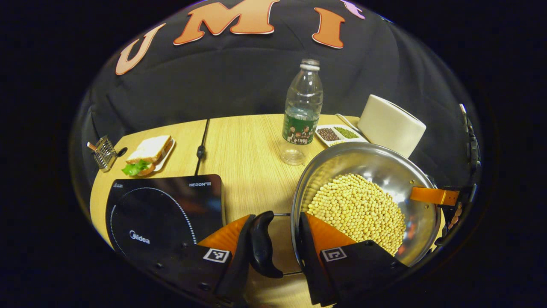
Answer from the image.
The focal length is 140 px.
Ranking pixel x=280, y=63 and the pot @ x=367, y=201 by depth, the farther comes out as pixel x=280, y=63.
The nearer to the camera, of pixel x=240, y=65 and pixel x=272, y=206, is pixel x=272, y=206.
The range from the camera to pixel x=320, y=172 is 19.0 centimetres.
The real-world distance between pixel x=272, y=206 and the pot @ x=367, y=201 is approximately 16.7 centimetres.
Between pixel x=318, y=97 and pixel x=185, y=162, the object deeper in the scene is pixel x=185, y=162.
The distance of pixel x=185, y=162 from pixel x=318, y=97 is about 31.0 centimetres.
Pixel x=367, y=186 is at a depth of 20.6 centimetres.
